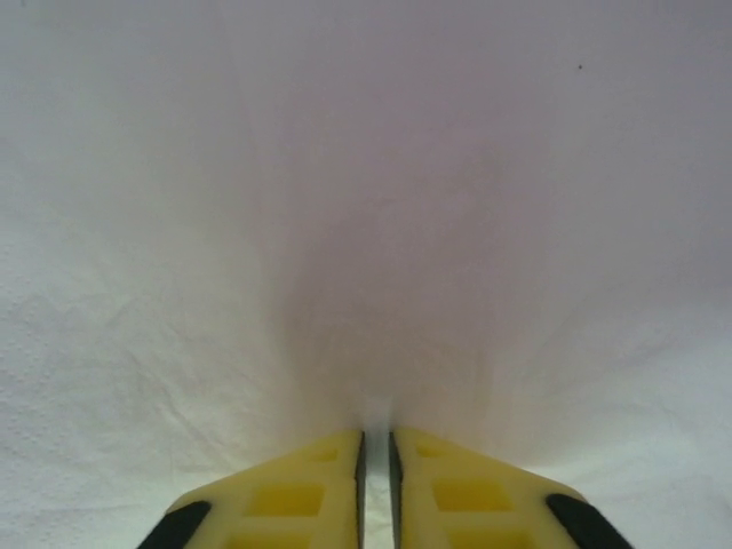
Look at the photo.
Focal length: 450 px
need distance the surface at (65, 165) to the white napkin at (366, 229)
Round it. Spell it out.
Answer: five centimetres
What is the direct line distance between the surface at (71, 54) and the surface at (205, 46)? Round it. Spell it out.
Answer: two centimetres
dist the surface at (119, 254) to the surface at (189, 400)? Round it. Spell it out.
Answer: three centimetres
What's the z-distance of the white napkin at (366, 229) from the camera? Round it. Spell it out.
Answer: eight centimetres
